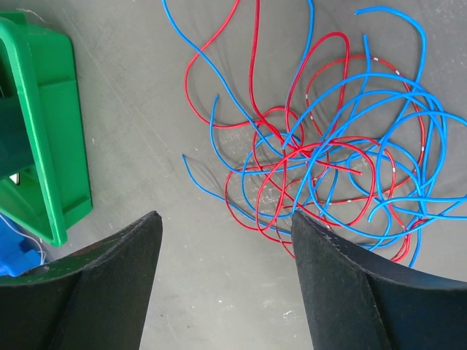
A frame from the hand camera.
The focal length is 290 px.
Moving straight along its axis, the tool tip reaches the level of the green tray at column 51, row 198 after 0.09 meters.
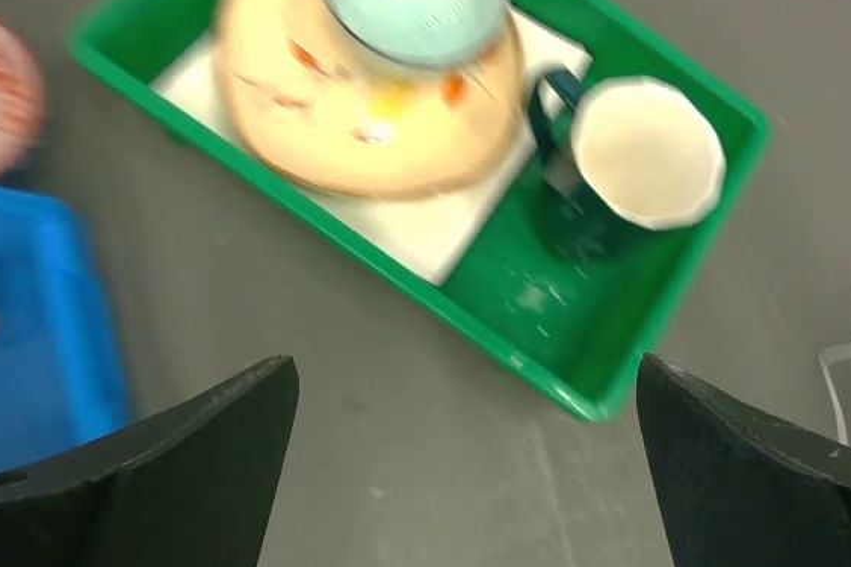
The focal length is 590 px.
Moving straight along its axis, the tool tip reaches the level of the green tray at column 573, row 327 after 0.16 meters.
